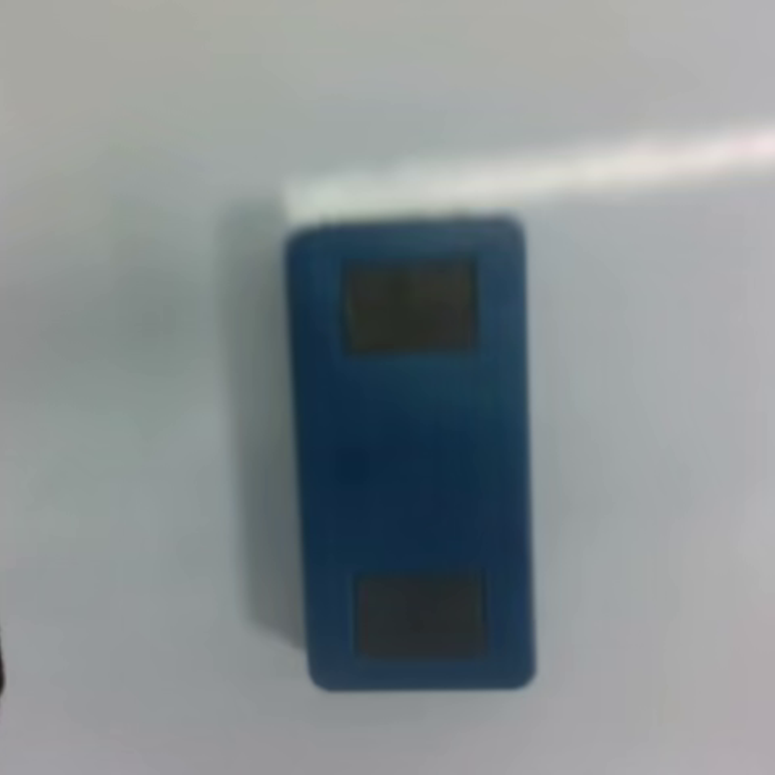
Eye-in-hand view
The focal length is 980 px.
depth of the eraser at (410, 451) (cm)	21
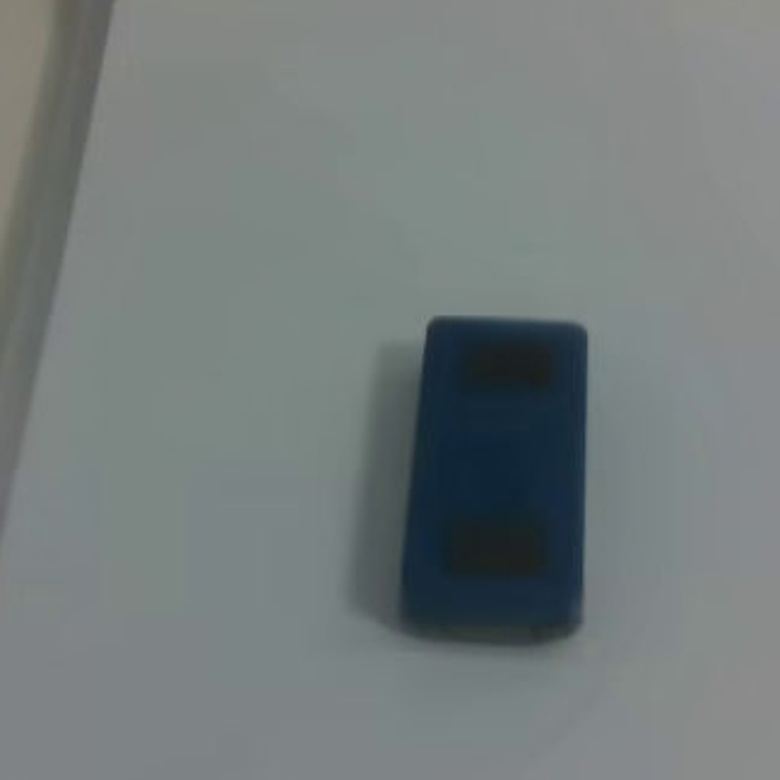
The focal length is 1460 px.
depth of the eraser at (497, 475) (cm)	46
